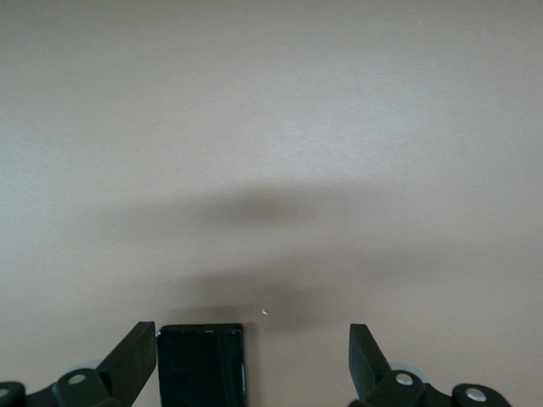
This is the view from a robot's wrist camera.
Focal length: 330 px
Prompt: i need the depth for the point at <499, 268>
[A] 10 in
[B] 28 in
[C] 17 in
[D] 48 in
Response: [A] 10 in

Prompt: The point at <372, 178> to the point at <499, 268>, how far?
[A] 2 in
[B] 3 in
[C] 5 in
Response: [C] 5 in

Prompt: How much distance separates the camera from the point at <95, 130>?
[A] 17 in
[B] 10 in
Response: [B] 10 in

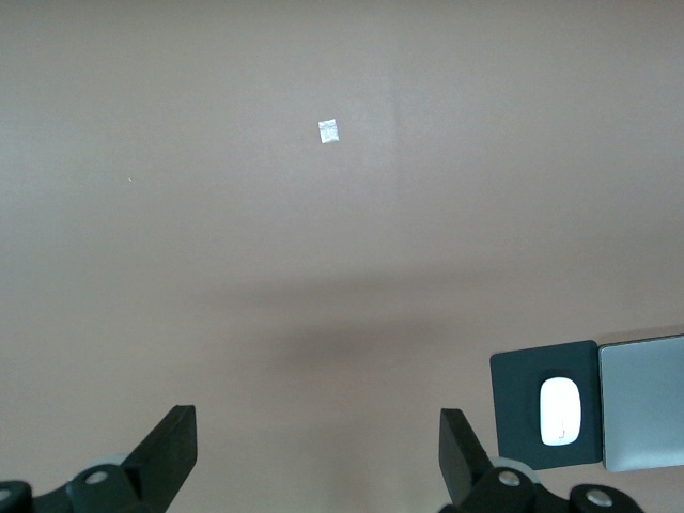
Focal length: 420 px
Prompt: i need the depth for the point at <633, 285>
[A] 24 in
[B] 12 in
Response: [A] 24 in

Prompt: The point at <494, 372> to the point at <275, 243>, how far?
[A] 49 in
[B] 87 in
[C] 15 in
[D] 27 in
Response: [C] 15 in

Prompt: How much distance separates the camera from the point at <275, 243>?
[A] 36 in
[B] 24 in
[C] 16 in
Response: [B] 24 in

